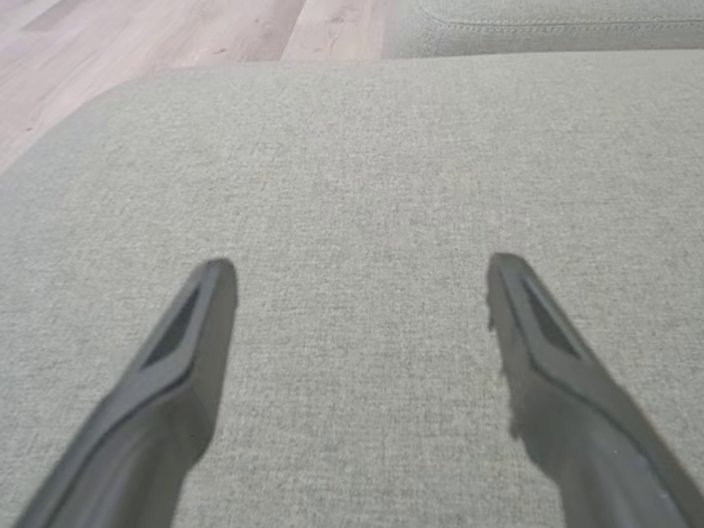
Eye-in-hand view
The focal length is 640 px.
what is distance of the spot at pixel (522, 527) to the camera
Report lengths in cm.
18 centimetres
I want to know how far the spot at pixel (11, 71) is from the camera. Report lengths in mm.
1410 millimetres
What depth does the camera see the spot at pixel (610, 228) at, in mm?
259 millimetres
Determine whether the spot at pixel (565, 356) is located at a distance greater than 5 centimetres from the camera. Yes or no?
Yes
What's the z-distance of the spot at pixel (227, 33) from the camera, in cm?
151 centimetres
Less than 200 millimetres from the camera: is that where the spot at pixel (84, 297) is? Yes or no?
No
